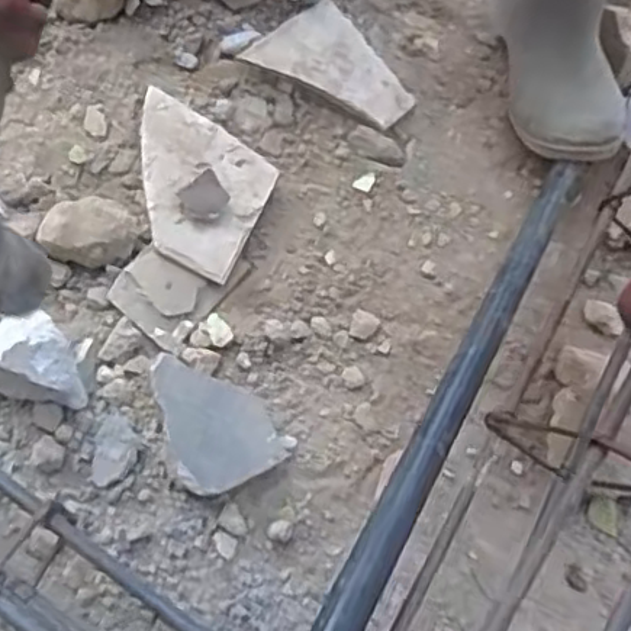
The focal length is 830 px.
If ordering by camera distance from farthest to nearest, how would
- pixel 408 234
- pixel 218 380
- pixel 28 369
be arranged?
pixel 408 234, pixel 218 380, pixel 28 369

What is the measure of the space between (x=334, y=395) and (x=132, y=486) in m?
0.20

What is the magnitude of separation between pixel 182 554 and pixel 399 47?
55.6 centimetres

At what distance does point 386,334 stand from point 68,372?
29.7cm

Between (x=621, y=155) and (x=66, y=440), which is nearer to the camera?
(x=66, y=440)

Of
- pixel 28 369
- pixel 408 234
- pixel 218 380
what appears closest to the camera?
pixel 28 369

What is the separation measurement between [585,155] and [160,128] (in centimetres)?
40.9

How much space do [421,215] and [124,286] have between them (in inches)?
11.85

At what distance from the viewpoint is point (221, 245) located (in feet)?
2.51

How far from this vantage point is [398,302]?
811mm

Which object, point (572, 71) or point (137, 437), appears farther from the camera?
point (572, 71)

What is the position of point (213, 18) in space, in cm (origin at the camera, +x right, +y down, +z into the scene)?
(-10.4, -30.2, 81.3)

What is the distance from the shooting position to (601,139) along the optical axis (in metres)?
0.81

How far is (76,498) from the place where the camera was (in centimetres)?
69.6

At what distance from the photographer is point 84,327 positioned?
0.74 m

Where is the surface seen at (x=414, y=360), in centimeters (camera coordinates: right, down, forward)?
(8.8, 4.0, 79.7)

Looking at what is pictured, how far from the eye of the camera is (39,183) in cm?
76.3

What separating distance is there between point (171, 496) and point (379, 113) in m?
0.42

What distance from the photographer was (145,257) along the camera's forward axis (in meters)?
0.76

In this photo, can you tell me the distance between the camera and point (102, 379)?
0.73 metres

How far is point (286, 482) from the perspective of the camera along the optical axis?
2.400 feet

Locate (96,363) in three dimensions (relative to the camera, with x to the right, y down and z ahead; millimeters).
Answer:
(-198, 42, 730)
